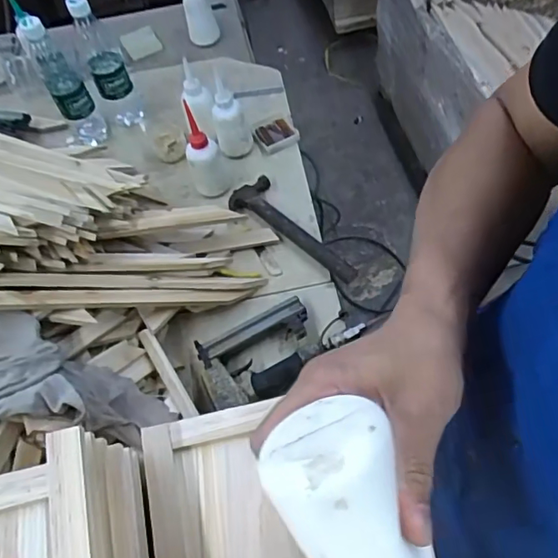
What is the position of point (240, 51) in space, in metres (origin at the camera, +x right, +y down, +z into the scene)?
(-0.080, -0.511, 1.263)

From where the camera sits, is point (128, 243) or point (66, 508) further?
point (128, 243)

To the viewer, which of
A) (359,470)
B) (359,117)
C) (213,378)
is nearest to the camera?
(359,470)

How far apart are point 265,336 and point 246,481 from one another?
0.290 m

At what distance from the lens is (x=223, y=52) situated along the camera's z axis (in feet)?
4.106

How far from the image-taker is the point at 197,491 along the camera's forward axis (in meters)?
0.500

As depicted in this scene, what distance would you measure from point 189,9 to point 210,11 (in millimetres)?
43

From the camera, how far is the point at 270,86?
1095 mm

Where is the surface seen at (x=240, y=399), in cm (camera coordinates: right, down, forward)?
(-5.1, 16.6, 71.0)

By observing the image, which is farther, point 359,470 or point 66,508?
point 66,508

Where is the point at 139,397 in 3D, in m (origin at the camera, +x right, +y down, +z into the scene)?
(-0.187, 0.164, 0.723)

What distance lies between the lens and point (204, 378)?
0.748 m

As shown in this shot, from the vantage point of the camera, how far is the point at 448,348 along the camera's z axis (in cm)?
27.1

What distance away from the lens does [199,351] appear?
777 millimetres

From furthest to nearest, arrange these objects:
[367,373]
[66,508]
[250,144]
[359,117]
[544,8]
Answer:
[359,117], [544,8], [250,144], [66,508], [367,373]

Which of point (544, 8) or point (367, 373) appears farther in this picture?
point (544, 8)

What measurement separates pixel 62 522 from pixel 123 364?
370 mm

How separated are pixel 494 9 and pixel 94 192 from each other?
112.6cm

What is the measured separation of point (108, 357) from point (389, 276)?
1018 mm

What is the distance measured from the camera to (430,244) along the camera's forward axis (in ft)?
1.138

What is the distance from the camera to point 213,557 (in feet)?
1.550

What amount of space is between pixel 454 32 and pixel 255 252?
0.820 m

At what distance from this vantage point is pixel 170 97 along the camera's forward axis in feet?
3.815
